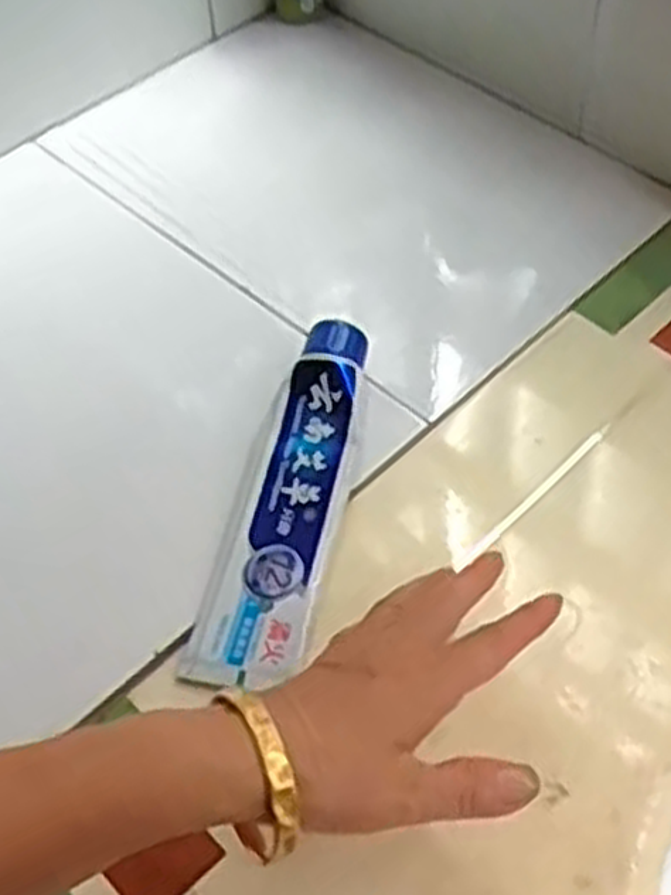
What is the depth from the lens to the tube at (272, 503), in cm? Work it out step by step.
Edges: (356, 325), (232, 686)
Physical size across the view ~ 18.1 cm
Size in the image = sqrt((356 - 232)**2 + (686 - 325)**2) = 382 px
Focal length ~ 1100 px
Depth = focal length * physical size / size in the image = 1100 * 18.1 / 382 = 52.1 cm
